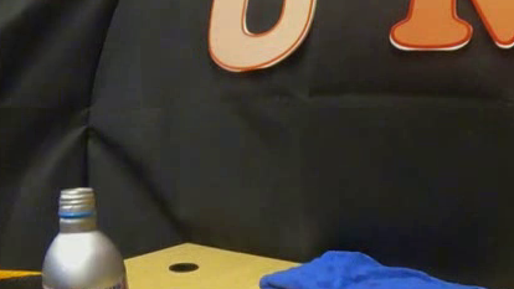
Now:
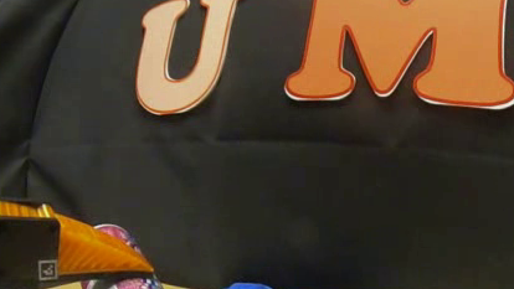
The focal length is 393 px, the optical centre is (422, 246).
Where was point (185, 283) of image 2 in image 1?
[274, 253]
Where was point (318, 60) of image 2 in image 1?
[428, 8]
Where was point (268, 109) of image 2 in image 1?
[368, 63]
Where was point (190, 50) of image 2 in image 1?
[272, 3]
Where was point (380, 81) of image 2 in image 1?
[501, 31]
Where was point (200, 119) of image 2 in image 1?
[288, 74]
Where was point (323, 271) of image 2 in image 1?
[435, 239]
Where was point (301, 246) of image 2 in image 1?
[411, 211]
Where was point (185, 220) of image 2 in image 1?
[272, 184]
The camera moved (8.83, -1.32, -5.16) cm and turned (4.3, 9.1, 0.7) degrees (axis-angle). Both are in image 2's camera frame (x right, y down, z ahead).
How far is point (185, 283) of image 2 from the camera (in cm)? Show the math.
In image 1: (274, 253)
Lens distortion: too large to triangulate
Depth: about 67.2 cm
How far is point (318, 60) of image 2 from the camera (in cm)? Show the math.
In image 1: (428, 8)
Lens distortion: too large to triangulate
Depth: about 51.6 cm
